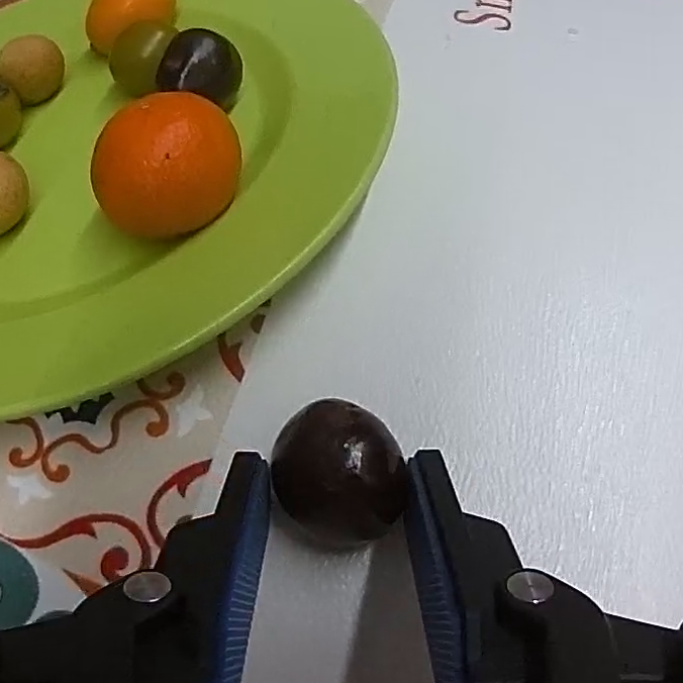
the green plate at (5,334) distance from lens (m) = 0.140
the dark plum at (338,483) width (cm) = 2.9
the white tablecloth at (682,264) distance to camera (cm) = 15.8
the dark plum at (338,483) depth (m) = 0.110
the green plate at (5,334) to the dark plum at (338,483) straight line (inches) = 3.6
